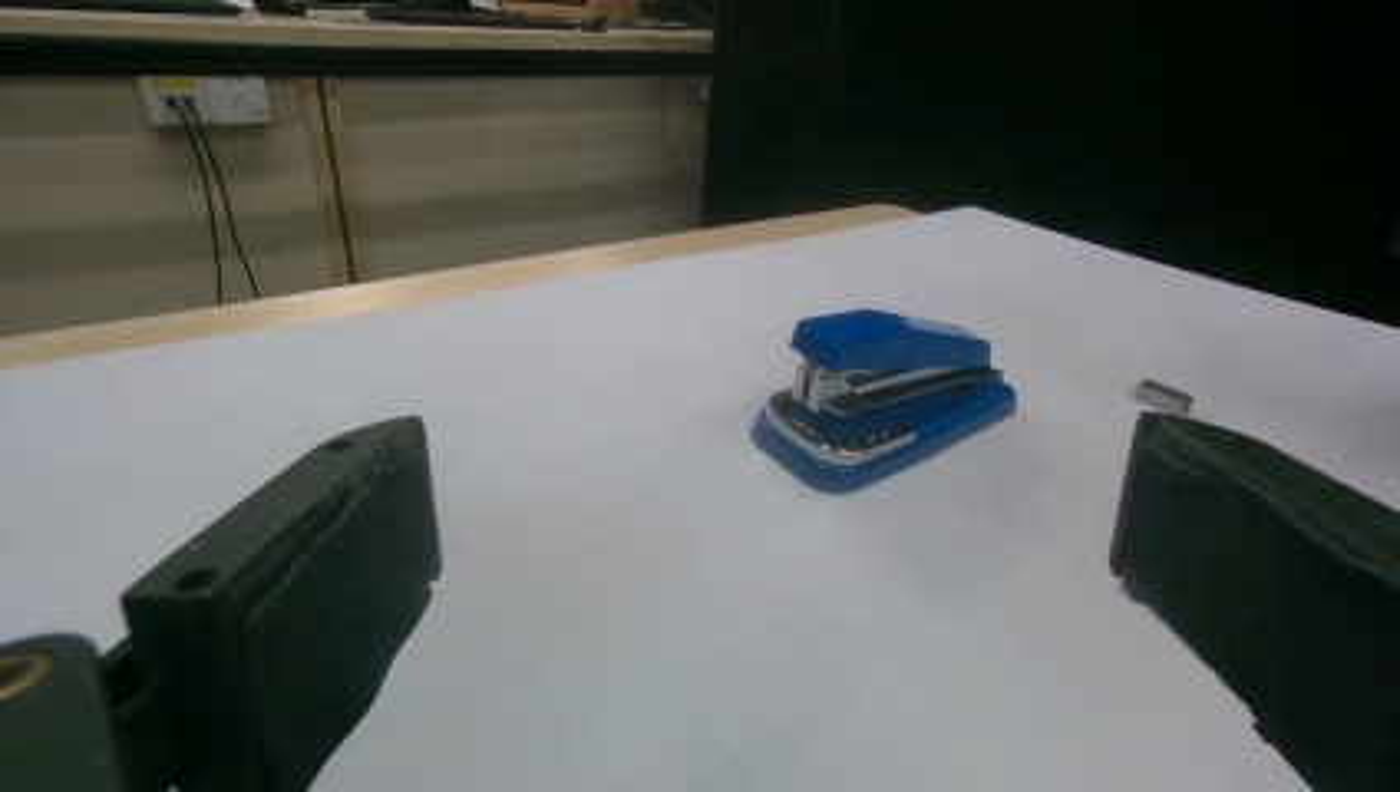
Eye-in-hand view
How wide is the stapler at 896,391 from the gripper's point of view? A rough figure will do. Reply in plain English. Measured across, the stapler at 896,391 comes to 69 millimeters.
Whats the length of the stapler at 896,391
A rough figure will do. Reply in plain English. From one end to the other, the stapler at 896,391 is roughly 108 millimeters.
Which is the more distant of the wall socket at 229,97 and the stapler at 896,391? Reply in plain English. Looking at the wall socket at 229,97 and the stapler at 896,391, the one further back is the wall socket.
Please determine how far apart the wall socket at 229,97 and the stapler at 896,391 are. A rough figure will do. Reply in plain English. The distance of the wall socket at 229,97 from the stapler at 896,391 is about 1325 millimeters.
